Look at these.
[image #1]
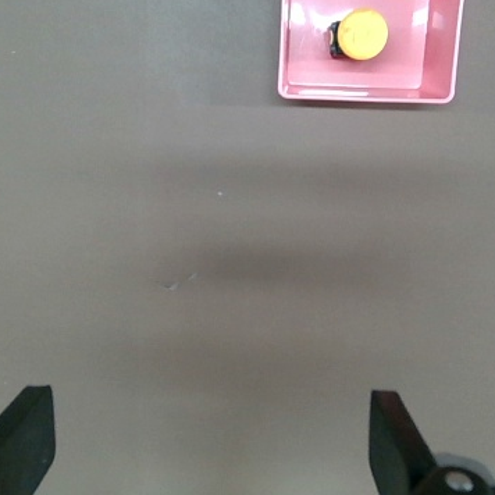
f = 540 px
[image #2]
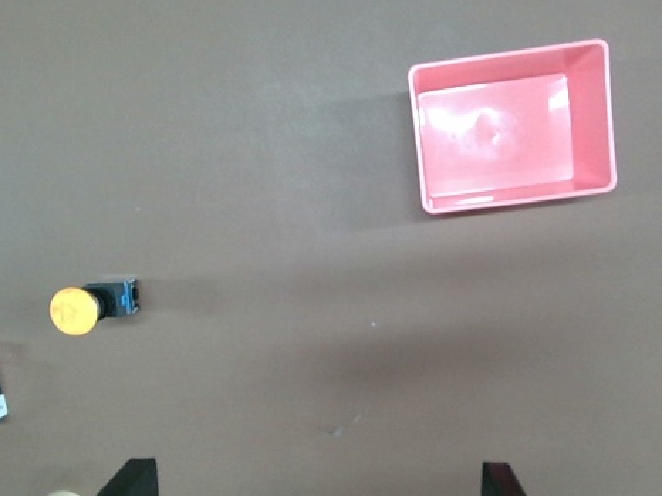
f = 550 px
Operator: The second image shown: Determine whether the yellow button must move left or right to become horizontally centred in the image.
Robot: right
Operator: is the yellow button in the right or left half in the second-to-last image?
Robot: right
